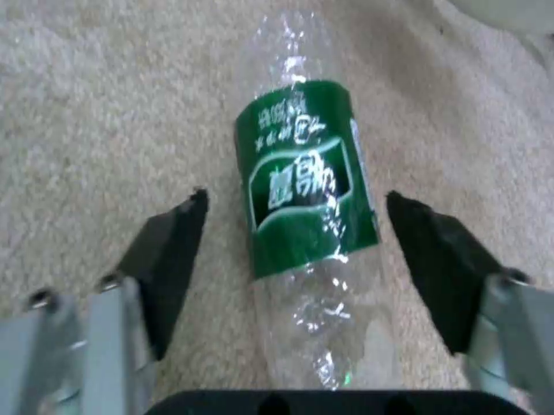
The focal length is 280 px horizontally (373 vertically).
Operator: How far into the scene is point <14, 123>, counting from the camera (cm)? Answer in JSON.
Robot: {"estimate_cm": 11.6}
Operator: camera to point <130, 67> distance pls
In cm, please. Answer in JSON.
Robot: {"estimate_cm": 14.5}
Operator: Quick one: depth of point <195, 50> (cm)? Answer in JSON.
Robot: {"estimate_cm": 16.7}
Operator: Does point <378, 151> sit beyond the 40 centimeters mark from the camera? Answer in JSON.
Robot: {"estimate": false}
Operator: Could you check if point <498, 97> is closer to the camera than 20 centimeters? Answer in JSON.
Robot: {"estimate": false}
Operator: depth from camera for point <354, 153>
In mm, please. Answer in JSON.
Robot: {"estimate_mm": 120}
